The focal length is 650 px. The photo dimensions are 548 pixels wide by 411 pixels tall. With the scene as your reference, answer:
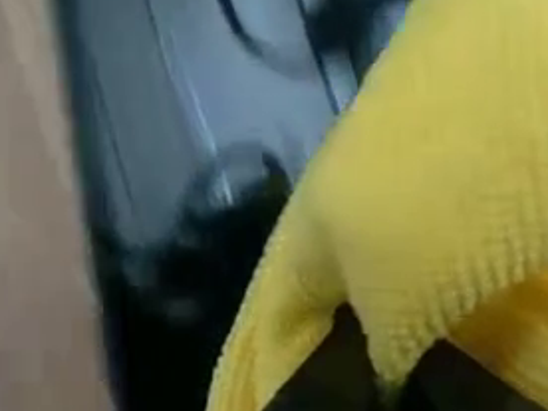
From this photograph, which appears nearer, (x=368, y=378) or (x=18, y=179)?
(x=368, y=378)

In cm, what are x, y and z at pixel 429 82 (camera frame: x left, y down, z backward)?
(-2.0, -1.6, -8.2)

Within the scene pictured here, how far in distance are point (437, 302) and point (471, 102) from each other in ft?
0.084

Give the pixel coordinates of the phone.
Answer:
(185, 132)

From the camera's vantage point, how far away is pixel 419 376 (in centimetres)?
7.7

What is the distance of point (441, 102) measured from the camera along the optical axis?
8.1 cm

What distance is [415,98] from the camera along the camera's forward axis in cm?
8.3

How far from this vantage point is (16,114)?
127mm

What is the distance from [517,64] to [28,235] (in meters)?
0.093

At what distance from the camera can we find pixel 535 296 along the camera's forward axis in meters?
0.085

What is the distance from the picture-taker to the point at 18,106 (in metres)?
0.127

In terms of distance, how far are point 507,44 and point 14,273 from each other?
0.097 m

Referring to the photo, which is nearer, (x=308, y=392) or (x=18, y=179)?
(x=308, y=392)

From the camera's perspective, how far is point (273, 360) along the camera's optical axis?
9.3 centimetres

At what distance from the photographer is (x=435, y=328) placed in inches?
3.17

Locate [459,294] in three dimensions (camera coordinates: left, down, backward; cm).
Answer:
(-2.4, 1.1, -8.0)

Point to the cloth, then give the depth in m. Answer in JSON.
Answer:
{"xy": [378, 320], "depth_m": 0.082}

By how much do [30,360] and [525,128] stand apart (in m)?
0.098
